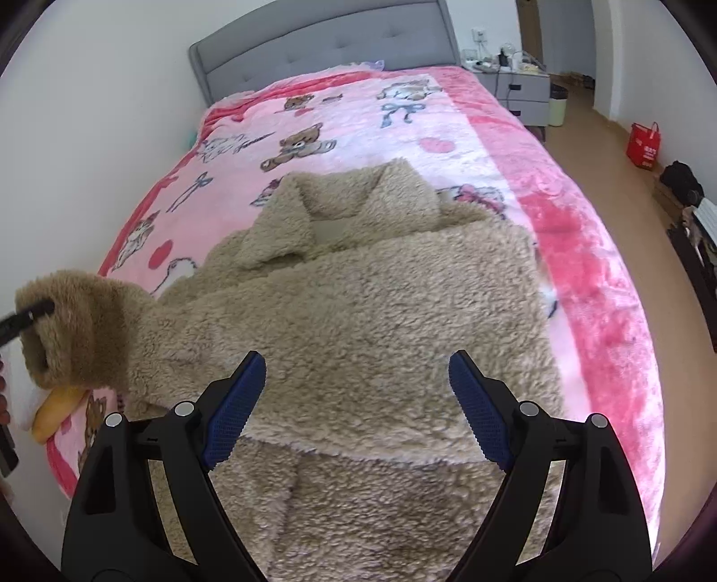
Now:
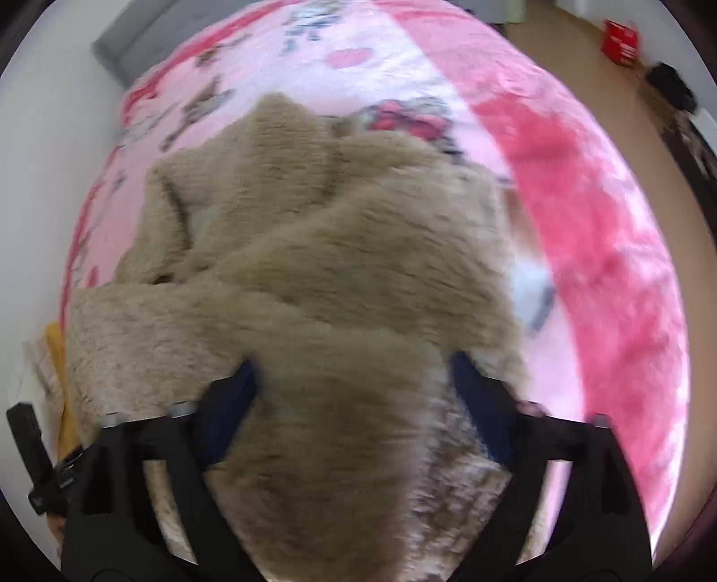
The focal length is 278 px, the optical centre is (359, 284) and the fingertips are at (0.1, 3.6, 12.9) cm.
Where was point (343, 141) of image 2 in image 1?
[442, 203]
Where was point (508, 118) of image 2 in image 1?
[539, 208]
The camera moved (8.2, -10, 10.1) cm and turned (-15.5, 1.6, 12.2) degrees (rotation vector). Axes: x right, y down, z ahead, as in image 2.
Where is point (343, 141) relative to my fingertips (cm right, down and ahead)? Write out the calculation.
Same point in image 1: (442, 203)
Lens distortion: too large to triangulate
Depth ≈ 19.1 cm
Right of the camera ≈ -1.3 cm
Down from the camera ≈ -10.9 cm
From the fingertips = (right, down, depth) - fingertips = (-1.3, -10.9, 19.1) - (0.1, 3.6, 12.9) = (-1.4, -14.5, 6.2) cm
Would the fingertips close on that exact spot? no
